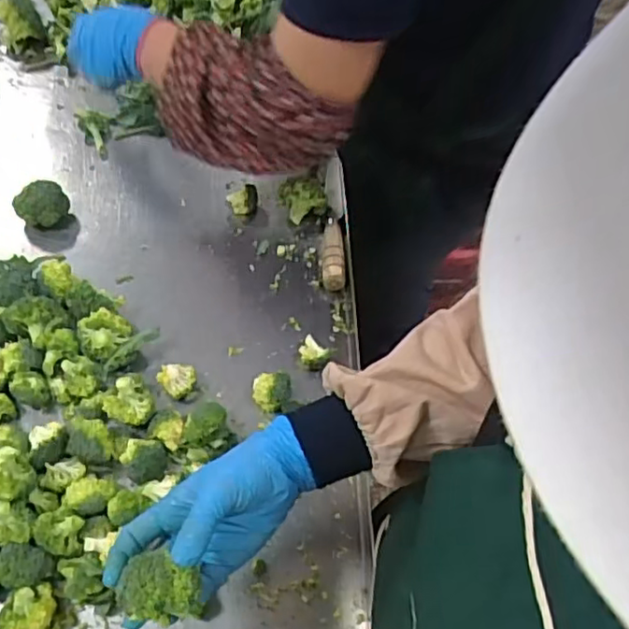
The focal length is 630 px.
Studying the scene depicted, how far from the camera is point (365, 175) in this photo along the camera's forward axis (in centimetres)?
77.4

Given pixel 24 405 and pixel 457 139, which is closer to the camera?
pixel 24 405

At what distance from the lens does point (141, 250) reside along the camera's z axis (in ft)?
2.41

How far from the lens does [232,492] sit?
0.41 metres

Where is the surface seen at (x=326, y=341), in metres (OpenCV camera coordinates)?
(0.010, 0.034, 0.698)

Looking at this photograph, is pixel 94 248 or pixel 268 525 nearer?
pixel 268 525

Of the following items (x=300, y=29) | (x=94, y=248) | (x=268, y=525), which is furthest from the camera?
(x=94, y=248)

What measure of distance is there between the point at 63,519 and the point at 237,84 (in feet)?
1.43

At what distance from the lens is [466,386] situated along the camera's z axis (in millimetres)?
454

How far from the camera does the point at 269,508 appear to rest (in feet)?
1.45

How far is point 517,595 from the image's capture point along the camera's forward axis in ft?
0.94

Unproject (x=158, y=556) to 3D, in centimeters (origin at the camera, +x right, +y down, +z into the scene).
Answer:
(-10.5, 16.4, 39.3)

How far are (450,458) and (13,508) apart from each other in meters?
0.40

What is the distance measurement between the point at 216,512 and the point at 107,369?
291 mm

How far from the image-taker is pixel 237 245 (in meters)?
0.76

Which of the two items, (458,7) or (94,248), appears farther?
(94,248)

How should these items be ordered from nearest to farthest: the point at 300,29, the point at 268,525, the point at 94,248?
the point at 268,525 < the point at 300,29 < the point at 94,248

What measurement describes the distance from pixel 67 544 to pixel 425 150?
55.6cm

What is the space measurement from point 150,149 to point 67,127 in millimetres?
116

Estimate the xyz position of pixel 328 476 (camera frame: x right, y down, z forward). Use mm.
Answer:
(10, 127, 478)

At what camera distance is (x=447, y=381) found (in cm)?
45.8

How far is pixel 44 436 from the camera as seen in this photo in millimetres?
572

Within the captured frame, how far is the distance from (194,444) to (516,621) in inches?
14.92
